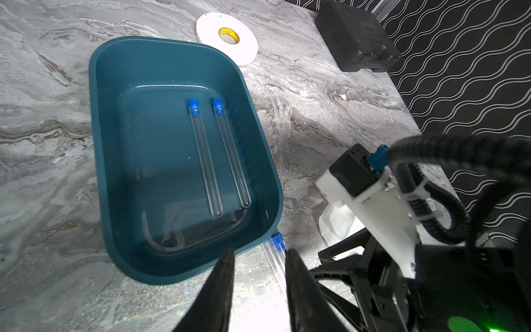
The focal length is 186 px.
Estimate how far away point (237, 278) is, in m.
0.22
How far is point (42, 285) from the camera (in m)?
0.16
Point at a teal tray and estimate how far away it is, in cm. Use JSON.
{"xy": [95, 115], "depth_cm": 16.3}
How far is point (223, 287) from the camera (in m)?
0.08
